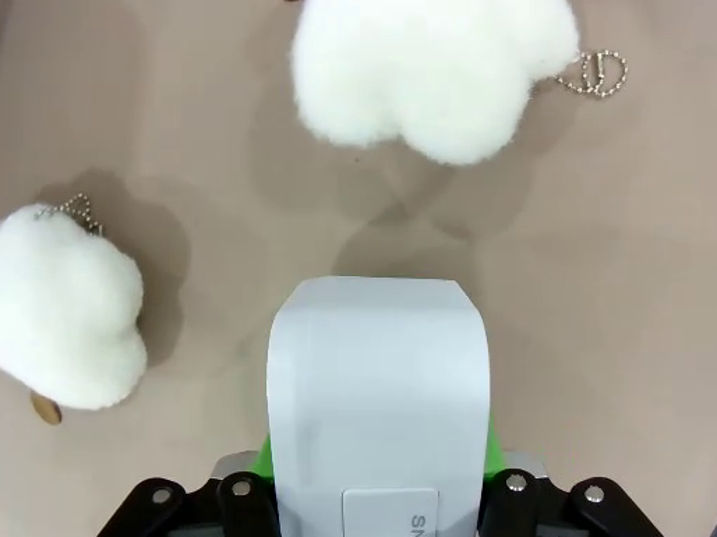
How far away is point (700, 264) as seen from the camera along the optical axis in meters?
0.155

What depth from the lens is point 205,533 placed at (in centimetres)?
9.3

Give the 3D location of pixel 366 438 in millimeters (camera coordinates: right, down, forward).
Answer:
(2, 35, 100)

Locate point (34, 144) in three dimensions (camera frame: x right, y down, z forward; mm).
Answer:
(-144, -57, 189)

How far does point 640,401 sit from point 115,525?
17.5cm

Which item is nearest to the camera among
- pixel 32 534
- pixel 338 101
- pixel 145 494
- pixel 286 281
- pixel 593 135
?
pixel 145 494

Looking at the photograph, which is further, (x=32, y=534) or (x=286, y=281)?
(x=32, y=534)

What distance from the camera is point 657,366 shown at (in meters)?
0.162

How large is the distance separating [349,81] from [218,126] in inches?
2.54

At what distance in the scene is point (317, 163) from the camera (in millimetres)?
172

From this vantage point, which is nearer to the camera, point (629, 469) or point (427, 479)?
point (427, 479)

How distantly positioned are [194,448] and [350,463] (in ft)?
0.406

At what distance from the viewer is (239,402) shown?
0.190 metres

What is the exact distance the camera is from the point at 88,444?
0.206m

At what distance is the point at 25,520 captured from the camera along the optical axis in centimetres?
22.6

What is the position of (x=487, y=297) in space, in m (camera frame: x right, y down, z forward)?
(0.044, 0.010, 0.170)

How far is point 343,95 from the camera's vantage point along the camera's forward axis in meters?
0.135

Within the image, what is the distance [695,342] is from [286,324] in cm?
15.2

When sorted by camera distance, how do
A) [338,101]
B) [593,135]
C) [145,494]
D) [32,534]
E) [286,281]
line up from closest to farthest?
[145,494] < [338,101] < [593,135] < [286,281] < [32,534]

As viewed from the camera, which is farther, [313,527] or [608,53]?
[608,53]

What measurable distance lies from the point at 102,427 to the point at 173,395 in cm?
4.7

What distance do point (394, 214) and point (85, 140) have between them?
130mm

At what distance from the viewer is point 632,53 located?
14.9 centimetres
